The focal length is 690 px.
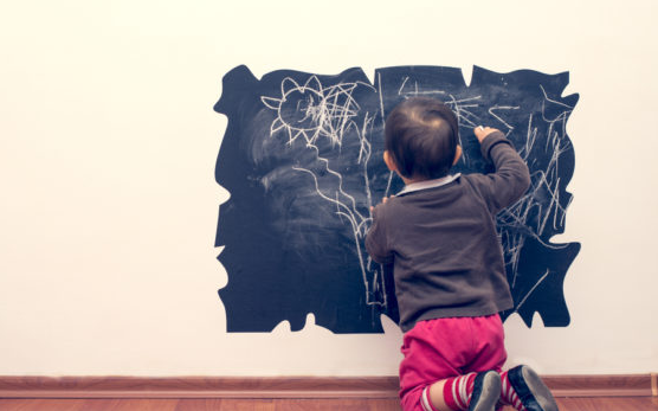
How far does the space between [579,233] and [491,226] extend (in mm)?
275

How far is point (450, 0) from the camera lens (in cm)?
172

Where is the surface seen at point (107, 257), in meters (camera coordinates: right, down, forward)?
(-0.58, 0.14, 1.76)

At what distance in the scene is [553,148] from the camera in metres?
1.78

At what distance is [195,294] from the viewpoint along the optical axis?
177cm

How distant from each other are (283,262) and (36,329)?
26.7 inches

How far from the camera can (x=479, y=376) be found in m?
1.54

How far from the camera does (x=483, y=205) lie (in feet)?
5.43

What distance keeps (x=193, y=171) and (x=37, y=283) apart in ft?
1.67

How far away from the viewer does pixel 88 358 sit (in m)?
1.78

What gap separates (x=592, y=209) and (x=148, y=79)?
45.7 inches

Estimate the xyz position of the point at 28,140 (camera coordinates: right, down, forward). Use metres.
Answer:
(-0.77, -0.17, 1.72)

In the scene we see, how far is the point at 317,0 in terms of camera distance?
1.70m

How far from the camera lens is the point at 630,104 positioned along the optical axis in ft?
5.84

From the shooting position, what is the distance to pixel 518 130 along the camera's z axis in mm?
1773

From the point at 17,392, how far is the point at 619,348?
1570mm

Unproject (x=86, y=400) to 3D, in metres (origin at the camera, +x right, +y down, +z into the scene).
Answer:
(-0.63, 0.51, 1.76)

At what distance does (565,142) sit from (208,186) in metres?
0.90
